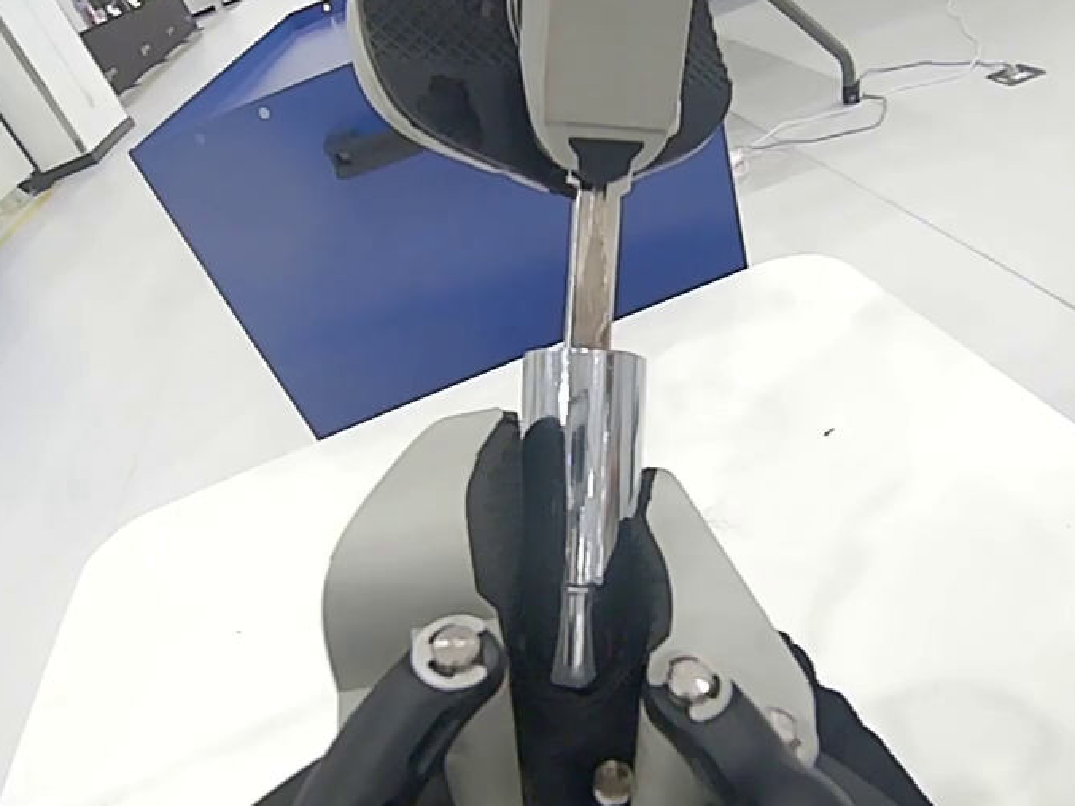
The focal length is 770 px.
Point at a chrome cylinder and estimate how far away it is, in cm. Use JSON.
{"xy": [581, 388], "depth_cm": 10.9}
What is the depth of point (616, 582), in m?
0.107
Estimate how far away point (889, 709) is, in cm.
29.8
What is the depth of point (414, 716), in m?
0.077
